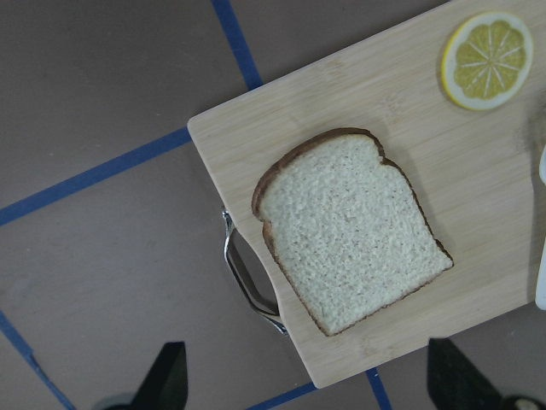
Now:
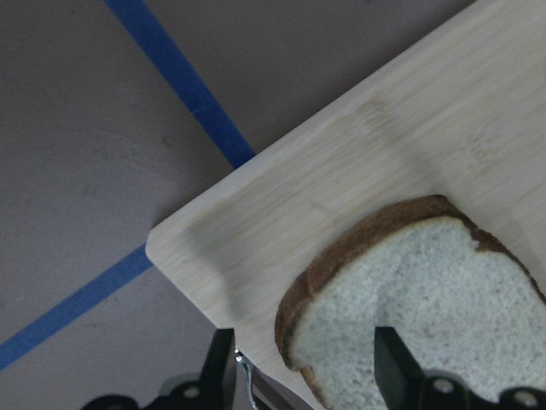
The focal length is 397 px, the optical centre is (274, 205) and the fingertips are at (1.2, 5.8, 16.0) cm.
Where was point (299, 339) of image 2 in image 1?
[267, 199]
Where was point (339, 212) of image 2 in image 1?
[306, 126]
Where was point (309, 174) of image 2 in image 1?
[292, 98]
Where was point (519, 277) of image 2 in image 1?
[406, 189]
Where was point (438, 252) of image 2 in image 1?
[358, 159]
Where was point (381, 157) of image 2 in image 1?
[335, 97]
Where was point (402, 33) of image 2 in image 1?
[360, 31]
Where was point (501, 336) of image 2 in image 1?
[392, 233]
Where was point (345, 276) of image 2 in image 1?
[301, 161]
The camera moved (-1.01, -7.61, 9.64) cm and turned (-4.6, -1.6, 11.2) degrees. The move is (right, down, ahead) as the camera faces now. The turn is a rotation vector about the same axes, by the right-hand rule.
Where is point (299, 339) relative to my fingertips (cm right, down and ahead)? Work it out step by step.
Match in image 1: (267, 199)
Lens distortion: small
Without the rotation = (267, 199) rotated by (4.6, 1.6, -11.2) degrees = (274, 168)
Shift in y = 168 − 339 = -171 px
Pixels from centre = 168 − 205 = -37 px
Depth = (focal length × move down − pixels from centre × move ahead) ÷ shift = (397 × (-7.61) − (-37) × 9.64) ÷ (-171) = (-3021.17 − (-356.68)) ÷ (-171) = -2664.49 ÷ (-171) = 15.6 cm
Right of the camera = (x − centre x) × depth ÷ focal length = (299 − 274) × 15.6 ÷ 397 = 1.0 cm
Down from the camera = (y − centre y) × depth ÷ focal length = (339 − 205) × 15.6 ÷ 397 = 5.3 cm
From the fingertips = (right, down, depth) − fingertips = (1.0, 5.3, 15.6) − (1.2, 5.8, 16.0) = (-0.2, -0.5, -0.4) cm
Between the fingers? yes
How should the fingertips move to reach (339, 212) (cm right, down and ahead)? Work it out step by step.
Match in image 1: (306, 126)
Lens distortion: small
Without the rotation = (306, 126) rotated by (4.6, 1.6, -11.2) degrees = (298, 86)
Shift in y = 86 − 212 = -126 px
Pixels from centre = 86 − 205 = -119 px
Depth = (focal length × move down − pixels from centre × move ahead) ÷ shift = (397 × (-7.61) − (-119) × 9.64) ÷ (-126) = (-3021.17 − (-1147.16)) ÷ (-126) = -1874.01 ÷ (-126) = 14.9 cm
Right of the camera = (x − centre x) × depth ÷ focal length = (339 − 274) × 14.9 ÷ 397 = 2.4 cm
Down from the camera = (y − centre y) × depth ÷ focal length = (212 − 205) × 14.9 ÷ 397 = 0.3 cm
From the fingertips = (right, down, depth) − fingertips = (2.4, 0.3, 14.9) − (1.2, 5.8, 16.0) = (1.2, -5.5, -1.1) cm
Between the fingers? no
